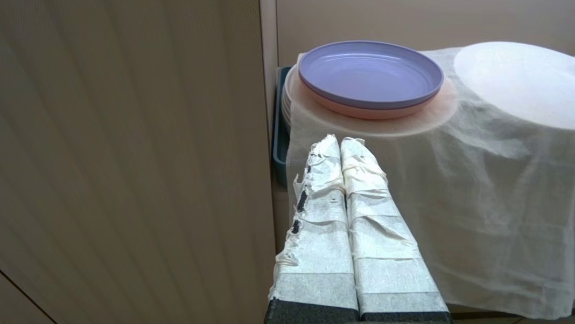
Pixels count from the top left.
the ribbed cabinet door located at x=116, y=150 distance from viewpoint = 388 mm
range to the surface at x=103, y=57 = 317 mm
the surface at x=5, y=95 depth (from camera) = 349 mm
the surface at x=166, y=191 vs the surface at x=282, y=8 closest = the surface at x=166, y=191
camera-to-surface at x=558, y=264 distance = 463 mm
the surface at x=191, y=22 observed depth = 294 mm
